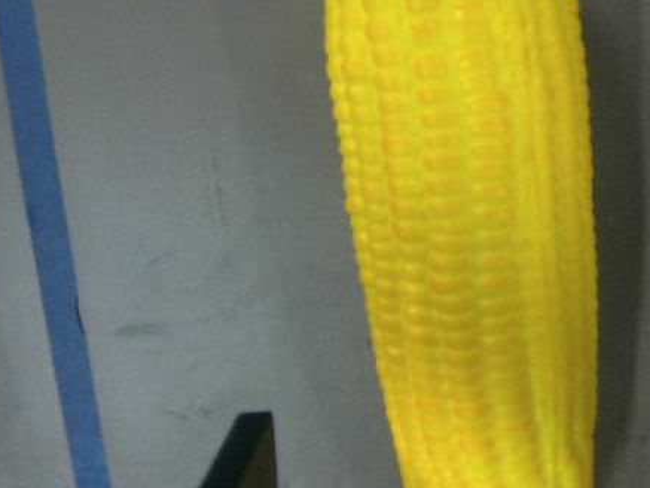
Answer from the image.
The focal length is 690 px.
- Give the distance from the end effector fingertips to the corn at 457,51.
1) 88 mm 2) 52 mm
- 1
